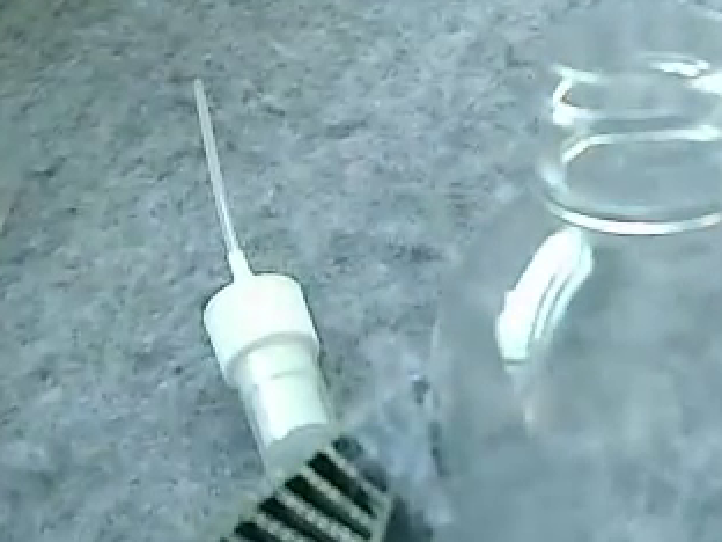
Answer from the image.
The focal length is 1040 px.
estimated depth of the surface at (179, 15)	34.8 cm
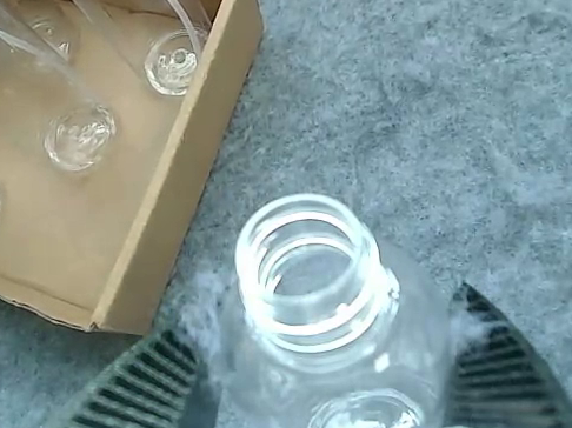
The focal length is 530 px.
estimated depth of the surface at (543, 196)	20.7 cm
